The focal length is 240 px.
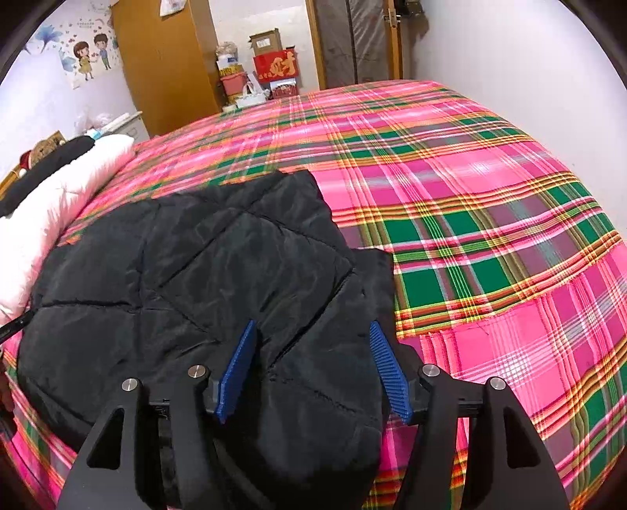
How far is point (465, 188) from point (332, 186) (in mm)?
193

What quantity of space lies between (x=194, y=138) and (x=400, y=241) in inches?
30.77

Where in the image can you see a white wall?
[529,79]

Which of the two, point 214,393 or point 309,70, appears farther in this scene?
point 309,70

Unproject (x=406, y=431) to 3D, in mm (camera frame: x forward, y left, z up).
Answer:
(132, -69, -120)

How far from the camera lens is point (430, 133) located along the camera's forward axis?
0.387 m

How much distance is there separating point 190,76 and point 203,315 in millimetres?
2299

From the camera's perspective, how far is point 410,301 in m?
0.200

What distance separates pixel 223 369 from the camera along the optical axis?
0.248 feet

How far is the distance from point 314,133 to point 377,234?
0.348m

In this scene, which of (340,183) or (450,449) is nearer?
(450,449)

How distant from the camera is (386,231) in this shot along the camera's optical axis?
0.257m

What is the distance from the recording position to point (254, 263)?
5.73 inches

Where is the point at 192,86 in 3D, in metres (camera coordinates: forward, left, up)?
(1.486, 1.030, 1.545)

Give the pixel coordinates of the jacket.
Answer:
(196, 255)

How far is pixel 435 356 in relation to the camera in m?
0.165

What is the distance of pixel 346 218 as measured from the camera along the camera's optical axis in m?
0.280

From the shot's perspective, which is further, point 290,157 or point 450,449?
point 290,157

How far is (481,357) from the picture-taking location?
0.152m
